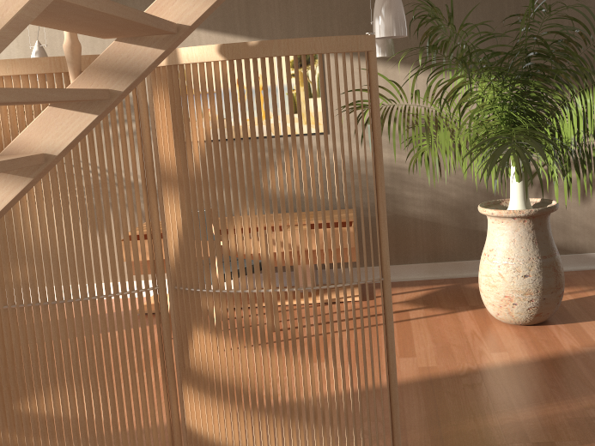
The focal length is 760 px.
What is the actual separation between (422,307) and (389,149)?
4.25ft

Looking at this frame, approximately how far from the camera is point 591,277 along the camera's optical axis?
549cm

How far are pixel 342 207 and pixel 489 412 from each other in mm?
2673

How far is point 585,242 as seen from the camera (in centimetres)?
571

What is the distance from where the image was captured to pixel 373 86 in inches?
92.8

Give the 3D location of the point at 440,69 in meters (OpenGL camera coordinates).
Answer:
(1.07, 1.15, -5.59)

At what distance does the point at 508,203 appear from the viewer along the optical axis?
15.6ft

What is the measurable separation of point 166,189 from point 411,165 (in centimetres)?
347

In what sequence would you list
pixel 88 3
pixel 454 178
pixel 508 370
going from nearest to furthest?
pixel 88 3 < pixel 508 370 < pixel 454 178

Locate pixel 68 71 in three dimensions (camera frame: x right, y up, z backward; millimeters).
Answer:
(-714, 475, -2419)

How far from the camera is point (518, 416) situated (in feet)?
11.0

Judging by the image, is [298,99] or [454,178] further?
[454,178]

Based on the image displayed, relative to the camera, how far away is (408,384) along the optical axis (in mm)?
3819

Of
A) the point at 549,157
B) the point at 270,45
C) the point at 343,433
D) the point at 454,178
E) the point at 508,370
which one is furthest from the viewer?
the point at 454,178

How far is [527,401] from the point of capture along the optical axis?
348 cm

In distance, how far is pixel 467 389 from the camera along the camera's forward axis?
368 centimetres

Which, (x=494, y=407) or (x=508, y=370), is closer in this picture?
(x=494, y=407)

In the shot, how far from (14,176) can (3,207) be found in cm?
10

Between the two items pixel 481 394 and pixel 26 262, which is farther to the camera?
pixel 481 394

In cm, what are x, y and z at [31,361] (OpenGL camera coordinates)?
(-86, -45, -256)

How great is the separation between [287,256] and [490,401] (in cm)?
162

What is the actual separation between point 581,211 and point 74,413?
429 cm

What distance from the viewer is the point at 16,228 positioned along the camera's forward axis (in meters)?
2.49
